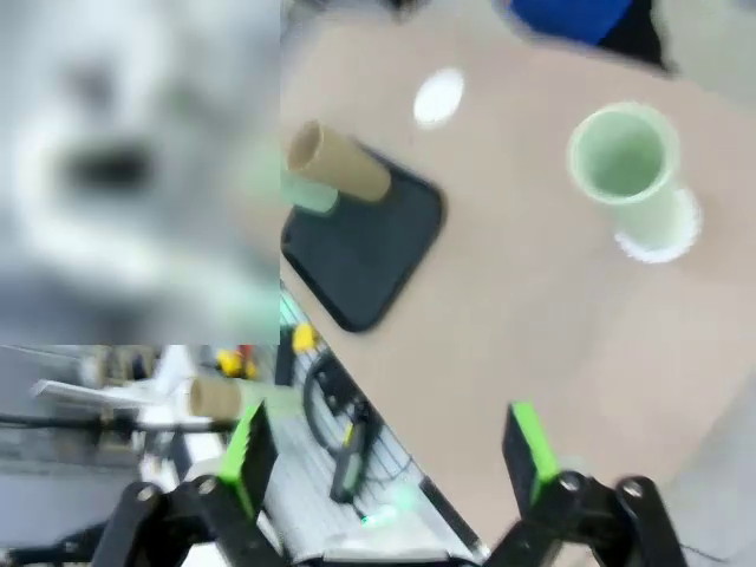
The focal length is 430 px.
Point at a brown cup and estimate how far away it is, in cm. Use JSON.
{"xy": [337, 161], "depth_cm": 57.8}
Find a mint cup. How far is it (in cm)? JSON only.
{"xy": [623, 165], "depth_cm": 35.7}
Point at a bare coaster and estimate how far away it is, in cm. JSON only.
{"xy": [437, 97], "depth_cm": 64.6}
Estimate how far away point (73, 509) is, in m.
2.05
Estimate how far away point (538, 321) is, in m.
0.47
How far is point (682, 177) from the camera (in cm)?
37.5
